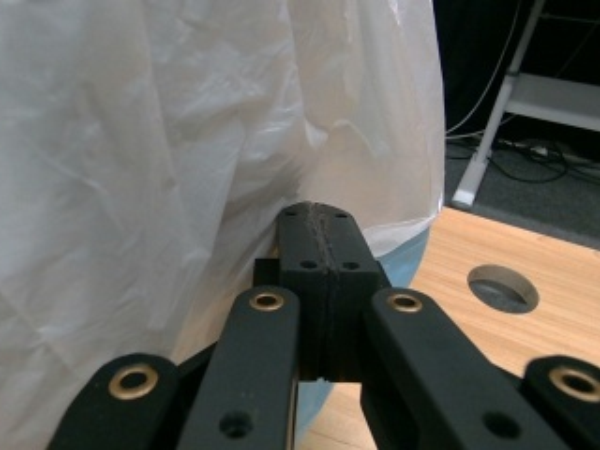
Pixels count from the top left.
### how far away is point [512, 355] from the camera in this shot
27.0 cm from the camera.

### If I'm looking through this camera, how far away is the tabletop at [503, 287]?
Somewhere near 31.8 cm.

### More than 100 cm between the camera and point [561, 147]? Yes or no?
Yes

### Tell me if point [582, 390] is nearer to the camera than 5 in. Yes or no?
Yes

